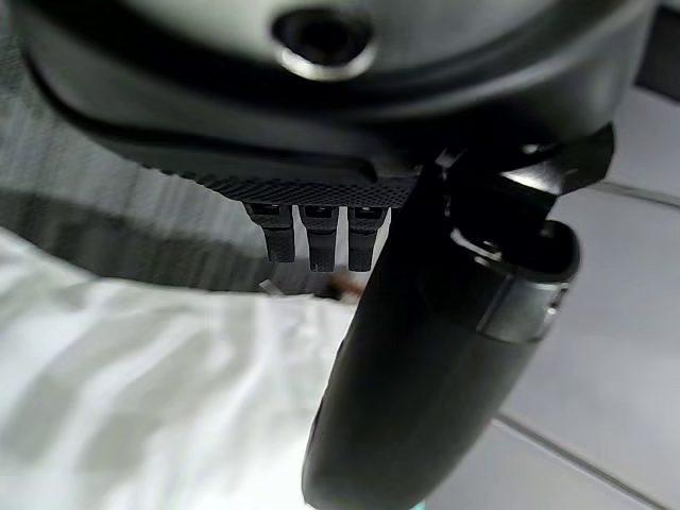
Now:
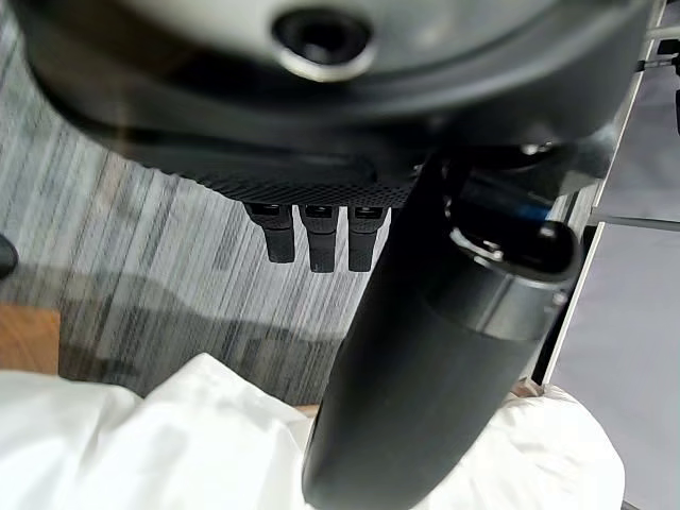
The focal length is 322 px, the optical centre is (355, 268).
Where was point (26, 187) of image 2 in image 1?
out of view
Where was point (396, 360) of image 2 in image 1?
on the gripper
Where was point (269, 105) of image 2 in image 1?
on the gripper
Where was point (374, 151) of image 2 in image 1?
on the gripper
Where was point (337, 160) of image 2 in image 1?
on the gripper
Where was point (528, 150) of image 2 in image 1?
on the gripper
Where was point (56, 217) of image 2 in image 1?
out of view
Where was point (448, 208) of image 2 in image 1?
on the gripper
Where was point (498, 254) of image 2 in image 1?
on the gripper
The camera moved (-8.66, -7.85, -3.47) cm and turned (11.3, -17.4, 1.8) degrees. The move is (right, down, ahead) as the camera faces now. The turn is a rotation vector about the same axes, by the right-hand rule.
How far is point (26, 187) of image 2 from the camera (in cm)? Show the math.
Match in image 1: out of view, so can't triangulate
Estimated depth ≈ 49.0 cm
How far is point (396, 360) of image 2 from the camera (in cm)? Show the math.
Match in image 1: it moves with the camera, so can't triangulate
Estimated depth ≈ 6.4 cm
